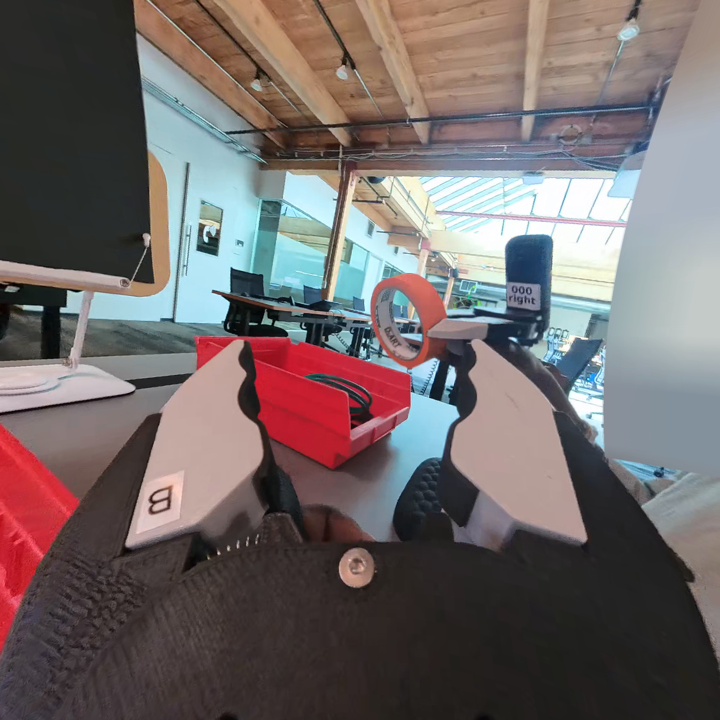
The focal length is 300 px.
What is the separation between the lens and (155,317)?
4589mm

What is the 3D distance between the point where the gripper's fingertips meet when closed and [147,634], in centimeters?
11.6

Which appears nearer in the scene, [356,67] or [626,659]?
[626,659]

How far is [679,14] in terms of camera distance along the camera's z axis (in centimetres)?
222.0

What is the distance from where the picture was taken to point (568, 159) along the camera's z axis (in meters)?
3.485

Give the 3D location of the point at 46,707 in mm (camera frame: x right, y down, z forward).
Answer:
(-41, 45, 40)

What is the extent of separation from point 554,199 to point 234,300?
5.209 meters

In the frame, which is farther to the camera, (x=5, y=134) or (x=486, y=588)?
(x=5, y=134)

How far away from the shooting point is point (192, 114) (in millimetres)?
3984

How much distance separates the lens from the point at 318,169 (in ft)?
16.089

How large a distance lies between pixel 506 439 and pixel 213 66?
5.597 m

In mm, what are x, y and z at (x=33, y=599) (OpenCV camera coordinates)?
(-53, 39, 49)

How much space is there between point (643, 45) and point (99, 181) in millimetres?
4134

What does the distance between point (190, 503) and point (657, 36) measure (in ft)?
13.941

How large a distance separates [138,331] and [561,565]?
4.724 meters

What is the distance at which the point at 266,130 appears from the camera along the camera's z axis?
14.518 ft

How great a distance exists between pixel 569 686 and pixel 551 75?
443.0cm

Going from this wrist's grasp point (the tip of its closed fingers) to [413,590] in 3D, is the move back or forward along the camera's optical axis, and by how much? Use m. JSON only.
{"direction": "back", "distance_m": 0.097}

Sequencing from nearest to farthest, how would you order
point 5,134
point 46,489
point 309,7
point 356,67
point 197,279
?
point 46,489 < point 5,134 < point 309,7 < point 356,67 < point 197,279

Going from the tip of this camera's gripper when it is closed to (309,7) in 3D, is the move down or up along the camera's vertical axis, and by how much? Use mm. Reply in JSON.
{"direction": "up", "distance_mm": 3275}

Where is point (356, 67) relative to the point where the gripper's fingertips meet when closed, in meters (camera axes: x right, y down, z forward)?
(-0.044, -3.287, 3.259)

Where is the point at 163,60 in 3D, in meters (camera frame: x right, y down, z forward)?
(-2.388, -3.638, 3.675)

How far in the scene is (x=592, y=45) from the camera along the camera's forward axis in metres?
2.576

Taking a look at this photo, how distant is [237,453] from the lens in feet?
0.241

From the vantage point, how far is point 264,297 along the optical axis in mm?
3040

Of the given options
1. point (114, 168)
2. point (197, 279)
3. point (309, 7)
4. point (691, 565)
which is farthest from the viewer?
point (197, 279)
